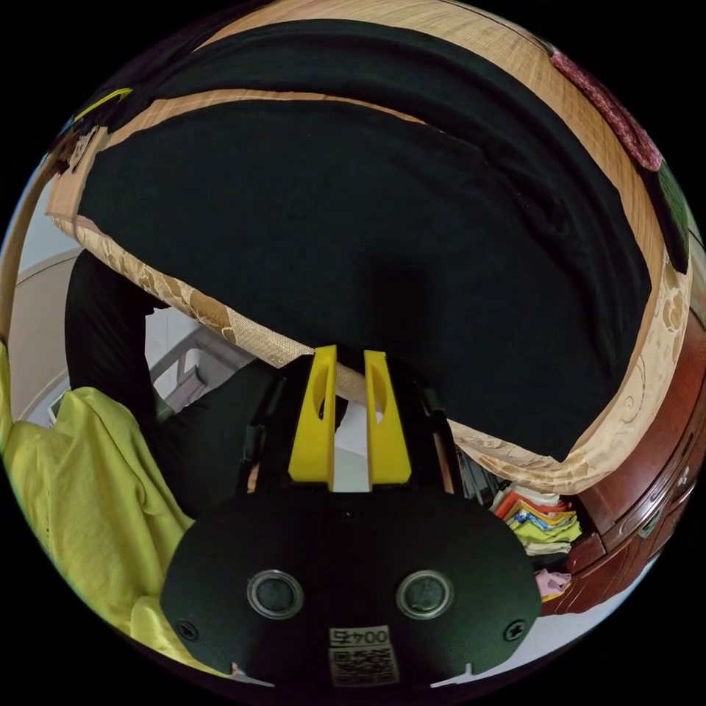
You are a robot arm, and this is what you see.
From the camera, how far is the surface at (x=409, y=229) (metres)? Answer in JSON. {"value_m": 0.15}
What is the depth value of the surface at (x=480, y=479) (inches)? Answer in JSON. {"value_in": 20}
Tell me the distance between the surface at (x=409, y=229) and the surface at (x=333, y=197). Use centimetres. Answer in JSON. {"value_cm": 7}
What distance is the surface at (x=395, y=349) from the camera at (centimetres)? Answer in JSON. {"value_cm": 19}
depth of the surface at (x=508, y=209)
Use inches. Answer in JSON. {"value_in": 5}
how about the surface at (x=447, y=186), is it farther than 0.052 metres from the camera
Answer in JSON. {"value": true}
